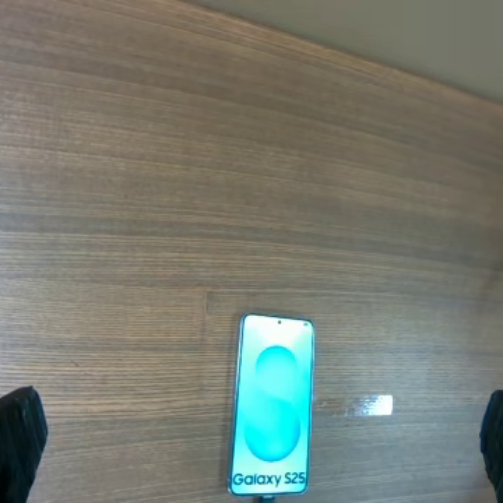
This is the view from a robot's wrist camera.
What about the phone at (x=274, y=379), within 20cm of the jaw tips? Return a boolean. false
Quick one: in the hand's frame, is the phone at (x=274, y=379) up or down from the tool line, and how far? 19.5cm down
